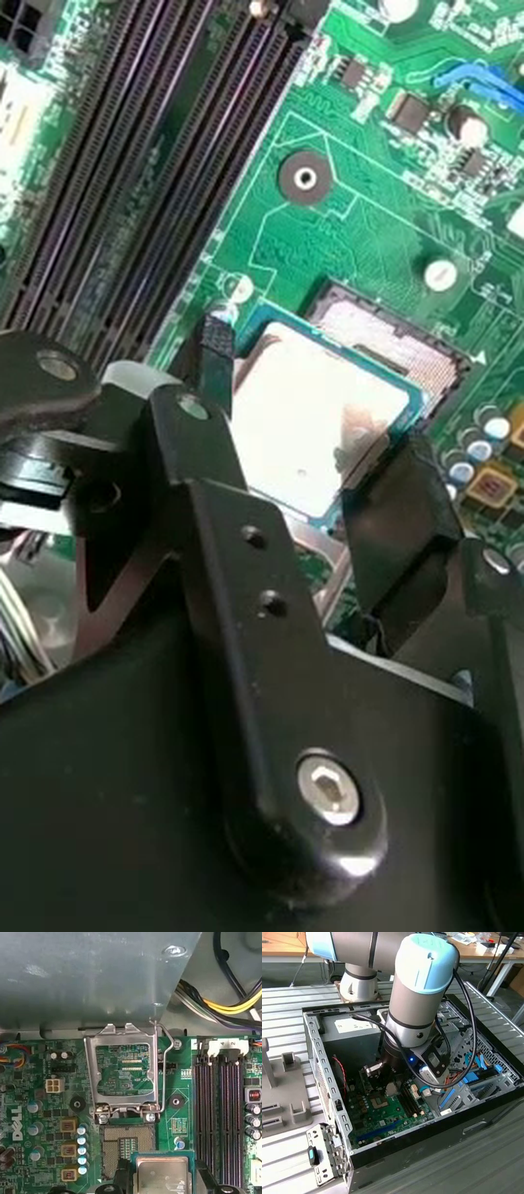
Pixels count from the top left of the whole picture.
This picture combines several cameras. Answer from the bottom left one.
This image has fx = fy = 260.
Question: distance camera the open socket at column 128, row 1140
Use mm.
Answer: 193 millimetres from the camera.

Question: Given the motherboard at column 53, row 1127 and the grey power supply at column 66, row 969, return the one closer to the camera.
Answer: The grey power supply is the nearer one.

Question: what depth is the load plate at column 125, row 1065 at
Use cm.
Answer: Roughly 19.6 centimetres.

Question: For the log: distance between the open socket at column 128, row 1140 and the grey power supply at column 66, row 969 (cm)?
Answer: They're about 14.3 centimetres apart.

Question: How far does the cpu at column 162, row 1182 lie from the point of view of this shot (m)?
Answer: Estimated at 0.149 metres.

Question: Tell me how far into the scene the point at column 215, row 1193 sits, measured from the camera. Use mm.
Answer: Somewhere near 104 millimetres.

